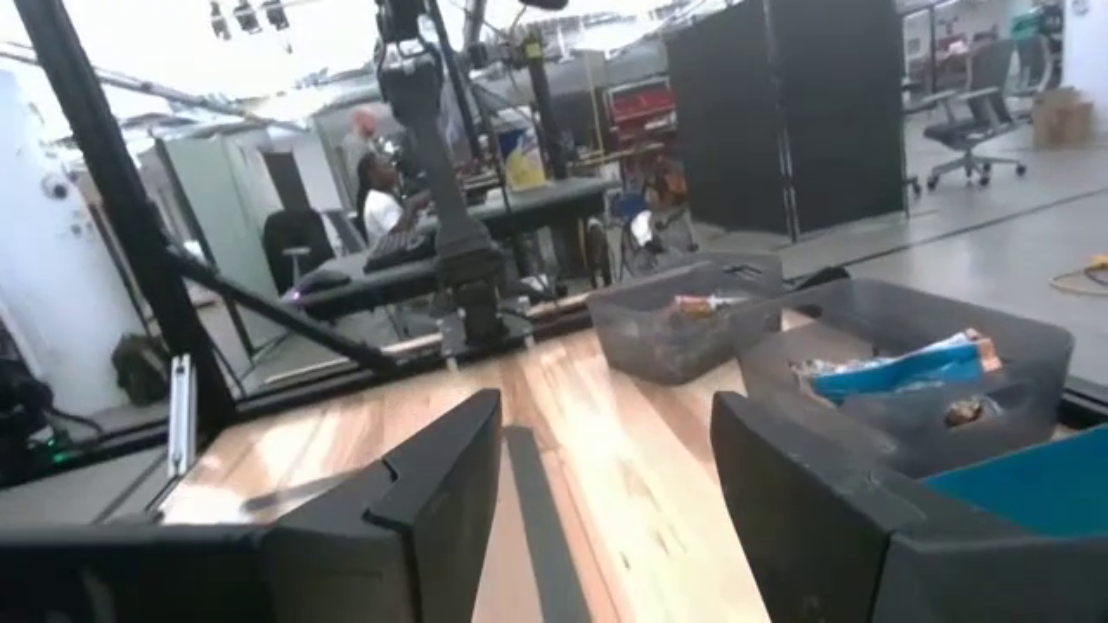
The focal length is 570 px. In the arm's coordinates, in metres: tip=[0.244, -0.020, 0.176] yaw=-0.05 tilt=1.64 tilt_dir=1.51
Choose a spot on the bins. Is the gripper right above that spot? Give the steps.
Bins: at (901, 374)
Going straight down, the gripper lands: below the picture
Offset right in the picture ≈ 0.204 m
Offset up in the picture ≈ 0.259 m
Picture right, in the arm's axes = (cos(yaw), sin(yaw)) = (cos(-0.05), sin(-0.05)) = (0.999, -0.050)
Picture up, in the arm's axes = (-sin(yaw), cos(yaw)) = (0.050, 0.999)
Move = offset right × picture right + offset up × picture up = 0.204 × (0.999, -0.050) + 0.259 × (0.050, 0.999) = (0.217, 0.249) m
Goal = tip + move = (0.244, -0.020) + (0.217, 0.249) = (0.461, 0.229) m
Distance to move = √(0.217² + 0.249²) = 0.330 m
Lined up (within 0.02 m)? 0.330 ≥ 0.02, so no
